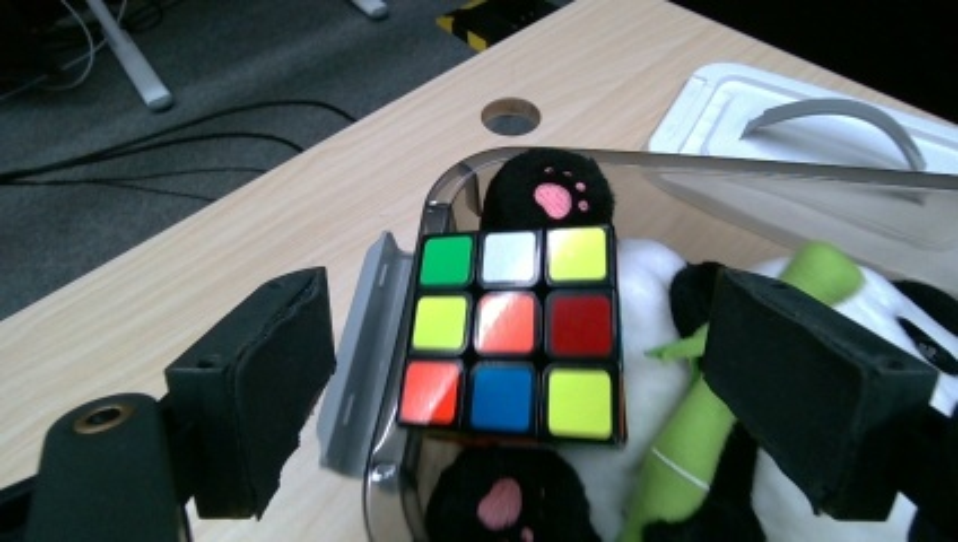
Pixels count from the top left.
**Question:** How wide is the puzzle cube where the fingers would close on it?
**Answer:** approximately 60 mm

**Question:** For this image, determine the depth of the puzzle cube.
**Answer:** approximately 140 mm

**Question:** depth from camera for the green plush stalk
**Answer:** approximately 152 mm

